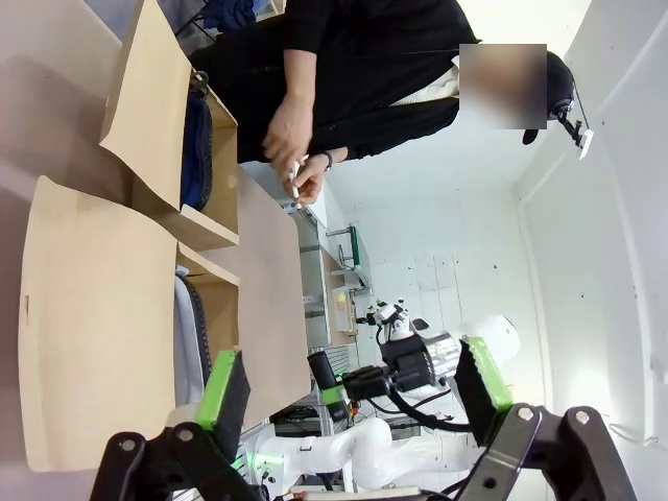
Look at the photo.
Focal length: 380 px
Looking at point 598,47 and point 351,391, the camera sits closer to point 351,391.
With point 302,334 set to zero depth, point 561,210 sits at 134 cm.
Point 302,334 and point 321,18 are 93 cm apart.
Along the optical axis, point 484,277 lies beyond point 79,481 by 292 cm.
